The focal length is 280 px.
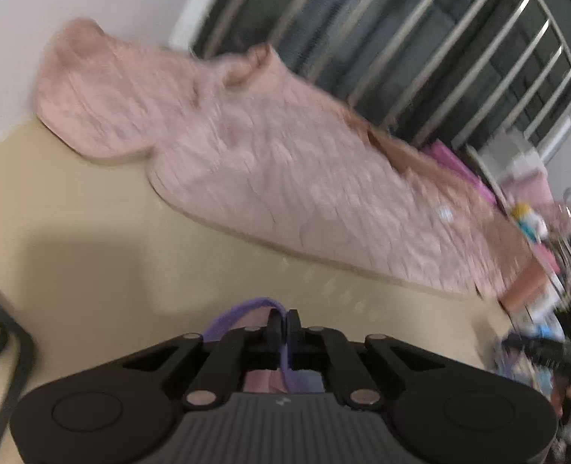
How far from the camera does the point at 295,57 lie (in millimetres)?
651

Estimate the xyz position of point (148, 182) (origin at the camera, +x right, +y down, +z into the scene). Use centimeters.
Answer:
(-12.0, -4.4, 22.3)

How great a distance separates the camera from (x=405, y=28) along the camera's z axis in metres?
0.55

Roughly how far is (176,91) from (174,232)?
0.870 ft

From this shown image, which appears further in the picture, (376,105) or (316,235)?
(376,105)

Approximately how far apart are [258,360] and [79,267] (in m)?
0.13

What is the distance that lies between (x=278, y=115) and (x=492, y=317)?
563 mm

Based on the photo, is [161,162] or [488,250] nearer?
[161,162]

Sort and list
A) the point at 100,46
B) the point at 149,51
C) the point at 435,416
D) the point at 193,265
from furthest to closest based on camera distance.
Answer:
1. the point at 149,51
2. the point at 100,46
3. the point at 193,265
4. the point at 435,416

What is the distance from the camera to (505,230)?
52.2 centimetres

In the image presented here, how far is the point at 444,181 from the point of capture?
24.87 inches

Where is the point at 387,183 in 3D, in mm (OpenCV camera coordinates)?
(206, -100, 540)

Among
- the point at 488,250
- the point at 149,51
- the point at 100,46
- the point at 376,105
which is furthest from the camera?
the point at 376,105

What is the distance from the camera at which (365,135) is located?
27.73 inches

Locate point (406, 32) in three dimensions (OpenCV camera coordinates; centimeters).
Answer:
(32.1, -54.1, 56.2)

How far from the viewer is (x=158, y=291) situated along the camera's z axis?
0.16m

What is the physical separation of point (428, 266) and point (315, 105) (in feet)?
1.59

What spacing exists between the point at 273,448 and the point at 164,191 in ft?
0.72

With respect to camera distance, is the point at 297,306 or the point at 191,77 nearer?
the point at 297,306

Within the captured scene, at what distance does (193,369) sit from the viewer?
3.00 inches

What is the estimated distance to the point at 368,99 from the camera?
0.74 m

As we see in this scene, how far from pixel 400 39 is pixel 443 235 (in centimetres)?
53.1

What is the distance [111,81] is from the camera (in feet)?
0.94
